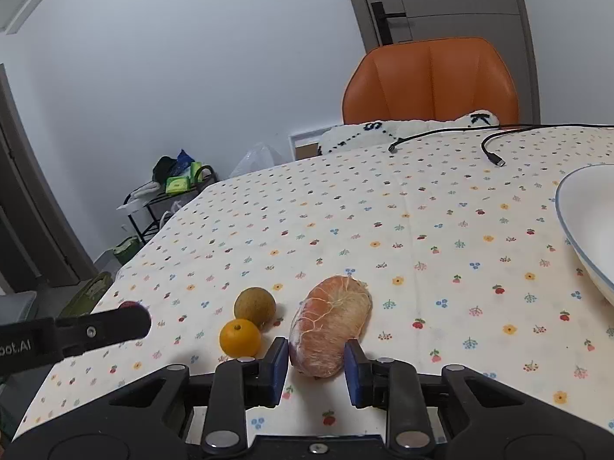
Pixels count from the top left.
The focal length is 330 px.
In reality, the peeled pomelo segment is 4 centimeters wide.
Measured in 3D, the distance from the white plate at (595,203) to the yellow fruit at (240,337) is 27 centimeters.
